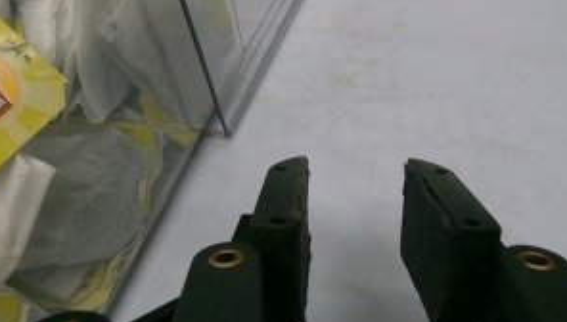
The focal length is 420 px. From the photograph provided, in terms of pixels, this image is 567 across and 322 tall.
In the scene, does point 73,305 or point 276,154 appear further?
point 276,154

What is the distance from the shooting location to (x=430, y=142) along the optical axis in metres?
0.156

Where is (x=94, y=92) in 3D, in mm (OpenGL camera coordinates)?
(-49, 18, -116)

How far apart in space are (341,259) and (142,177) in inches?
2.68

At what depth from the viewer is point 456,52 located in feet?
0.614

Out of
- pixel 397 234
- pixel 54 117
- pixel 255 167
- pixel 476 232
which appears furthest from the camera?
pixel 255 167

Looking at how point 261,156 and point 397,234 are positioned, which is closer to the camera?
point 397,234

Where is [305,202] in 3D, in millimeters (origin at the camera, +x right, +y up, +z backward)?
(5, -9, -86)

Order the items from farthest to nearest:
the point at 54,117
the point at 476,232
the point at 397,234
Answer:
1. the point at 397,234
2. the point at 54,117
3. the point at 476,232

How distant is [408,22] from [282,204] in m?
0.162

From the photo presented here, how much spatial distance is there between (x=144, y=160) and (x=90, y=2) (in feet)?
0.154

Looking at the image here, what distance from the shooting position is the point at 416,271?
0.088m

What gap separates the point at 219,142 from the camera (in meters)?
0.170

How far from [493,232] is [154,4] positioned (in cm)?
10.9

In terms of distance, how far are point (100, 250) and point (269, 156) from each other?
6.7 cm

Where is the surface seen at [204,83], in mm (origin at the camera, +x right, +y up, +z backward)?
(-29, 28, -158)

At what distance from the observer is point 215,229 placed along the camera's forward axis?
14.4 cm

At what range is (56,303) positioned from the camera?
115mm

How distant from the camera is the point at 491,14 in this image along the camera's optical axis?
0.203 m

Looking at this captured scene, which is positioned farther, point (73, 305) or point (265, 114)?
point (265, 114)

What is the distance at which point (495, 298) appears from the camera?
0.224ft

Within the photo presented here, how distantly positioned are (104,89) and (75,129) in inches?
0.52

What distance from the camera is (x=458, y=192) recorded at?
80mm
